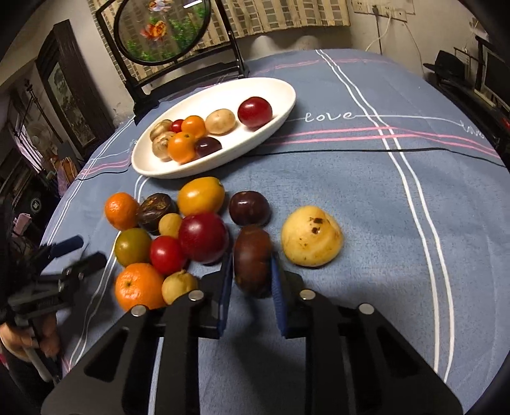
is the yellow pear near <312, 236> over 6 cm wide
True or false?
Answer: false
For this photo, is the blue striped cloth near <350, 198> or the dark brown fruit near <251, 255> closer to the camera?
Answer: the dark brown fruit
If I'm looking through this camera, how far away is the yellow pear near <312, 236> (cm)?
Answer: 11 cm
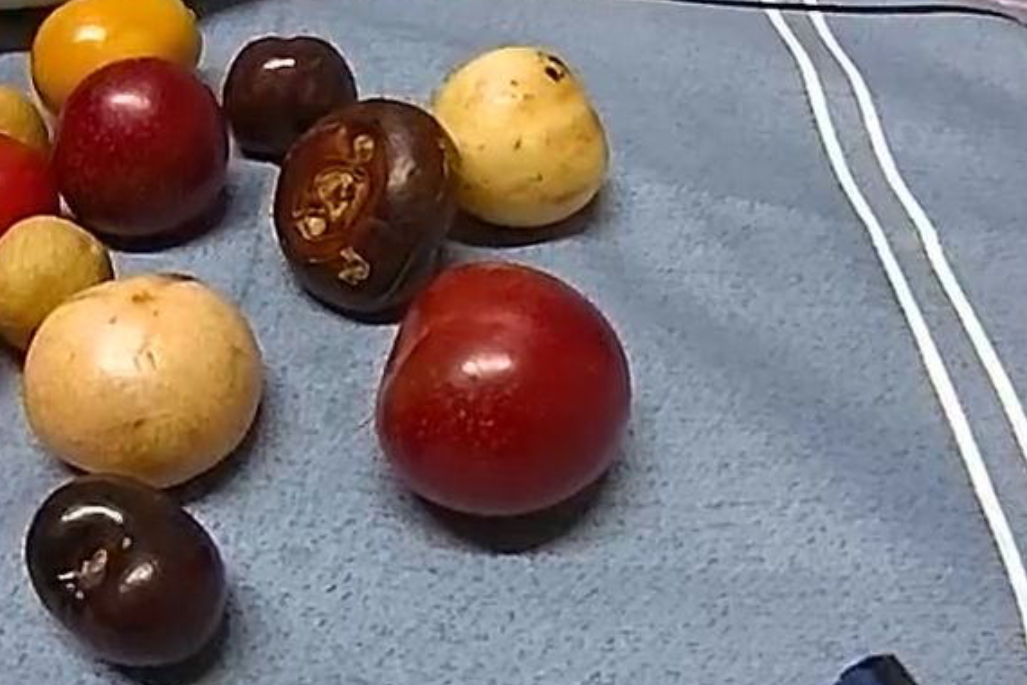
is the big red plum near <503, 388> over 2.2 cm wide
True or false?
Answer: true
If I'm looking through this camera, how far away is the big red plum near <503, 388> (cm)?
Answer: 17 cm
